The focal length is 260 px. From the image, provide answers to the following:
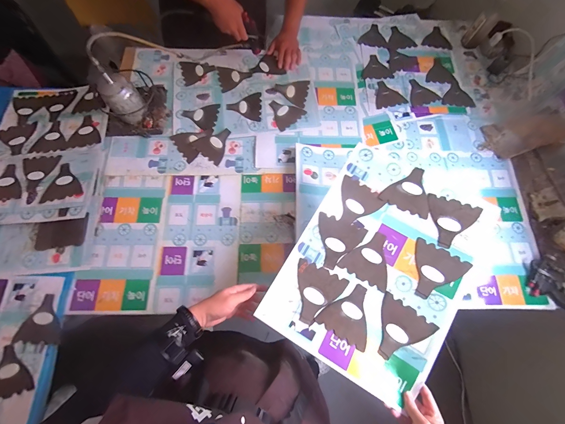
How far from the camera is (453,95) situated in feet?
3.128

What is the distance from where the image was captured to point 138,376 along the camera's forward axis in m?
0.450

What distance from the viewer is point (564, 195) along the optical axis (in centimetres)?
82.0

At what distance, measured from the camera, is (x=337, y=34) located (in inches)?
41.12

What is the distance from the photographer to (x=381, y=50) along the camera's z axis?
1023mm

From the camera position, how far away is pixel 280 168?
0.858 metres

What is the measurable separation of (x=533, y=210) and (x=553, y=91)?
0.427 metres

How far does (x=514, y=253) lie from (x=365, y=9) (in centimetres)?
126.6

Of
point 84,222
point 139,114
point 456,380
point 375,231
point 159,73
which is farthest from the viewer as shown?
point 456,380

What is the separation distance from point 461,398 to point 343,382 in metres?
0.547

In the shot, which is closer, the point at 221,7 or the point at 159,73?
the point at 221,7

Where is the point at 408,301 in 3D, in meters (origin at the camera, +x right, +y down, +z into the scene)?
(0.283, 0.202, 0.587)

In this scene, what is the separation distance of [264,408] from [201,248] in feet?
1.540

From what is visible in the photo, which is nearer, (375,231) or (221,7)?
(375,231)

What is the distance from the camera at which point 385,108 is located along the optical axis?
3.059ft

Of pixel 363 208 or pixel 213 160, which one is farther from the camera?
pixel 213 160

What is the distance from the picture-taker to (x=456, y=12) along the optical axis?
1.424 m

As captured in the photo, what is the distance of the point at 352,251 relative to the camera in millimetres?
619

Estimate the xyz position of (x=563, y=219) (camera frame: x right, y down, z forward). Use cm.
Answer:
(79.6, 2.2, 74.0)

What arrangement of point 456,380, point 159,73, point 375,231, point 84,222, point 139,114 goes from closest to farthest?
point 375,231 < point 84,222 < point 139,114 < point 159,73 < point 456,380

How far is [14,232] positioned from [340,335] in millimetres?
987

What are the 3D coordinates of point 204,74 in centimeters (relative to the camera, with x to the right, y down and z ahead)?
(-29.2, -51.6, 97.9)

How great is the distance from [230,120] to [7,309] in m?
0.839
